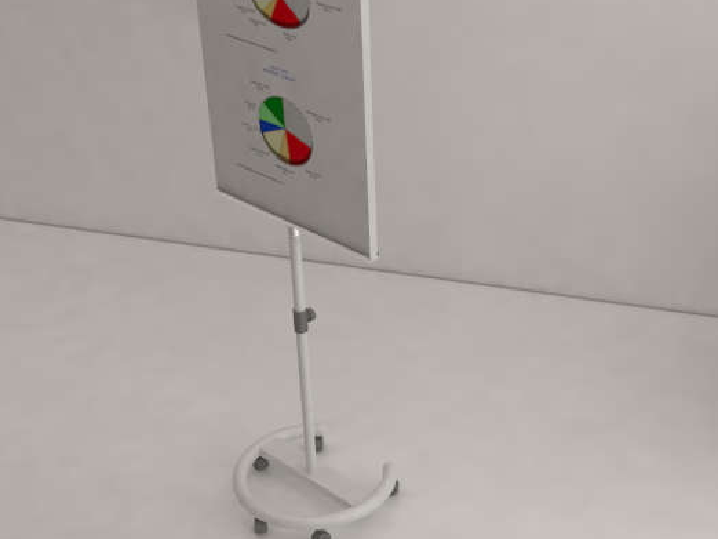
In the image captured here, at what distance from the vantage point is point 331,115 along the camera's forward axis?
331 centimetres

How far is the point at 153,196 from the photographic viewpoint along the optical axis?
572 cm

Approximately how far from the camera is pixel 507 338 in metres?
4.96

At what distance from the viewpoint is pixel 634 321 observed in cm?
503

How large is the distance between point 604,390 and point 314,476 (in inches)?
48.7

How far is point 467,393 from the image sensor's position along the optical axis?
463 centimetres

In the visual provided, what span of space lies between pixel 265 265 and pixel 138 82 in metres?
0.96

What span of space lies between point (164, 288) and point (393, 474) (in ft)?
5.82

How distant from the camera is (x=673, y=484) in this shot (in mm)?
4093

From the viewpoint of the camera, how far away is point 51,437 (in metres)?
4.49

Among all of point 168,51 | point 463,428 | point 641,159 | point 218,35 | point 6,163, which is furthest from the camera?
point 6,163

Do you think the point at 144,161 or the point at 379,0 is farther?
the point at 144,161

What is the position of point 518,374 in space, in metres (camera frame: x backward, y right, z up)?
(-4.73, 0.62, -0.41)

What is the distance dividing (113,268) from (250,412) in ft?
4.40

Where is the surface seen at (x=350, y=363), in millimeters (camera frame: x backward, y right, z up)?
(-4841, -31, -371)

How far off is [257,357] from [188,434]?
1.79 feet

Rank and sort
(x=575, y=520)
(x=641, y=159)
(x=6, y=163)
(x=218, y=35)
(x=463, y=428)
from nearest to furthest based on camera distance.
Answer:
(x=218, y=35), (x=575, y=520), (x=463, y=428), (x=641, y=159), (x=6, y=163)

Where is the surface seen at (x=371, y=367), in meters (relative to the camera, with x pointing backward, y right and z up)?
(-4.81, 0.05, -0.39)

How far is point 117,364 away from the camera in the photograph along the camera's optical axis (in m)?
4.90

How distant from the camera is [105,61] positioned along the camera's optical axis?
546 centimetres

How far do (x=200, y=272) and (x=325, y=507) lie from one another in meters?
1.76

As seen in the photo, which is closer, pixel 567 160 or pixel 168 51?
pixel 567 160

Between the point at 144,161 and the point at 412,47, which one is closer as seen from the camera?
the point at 412,47
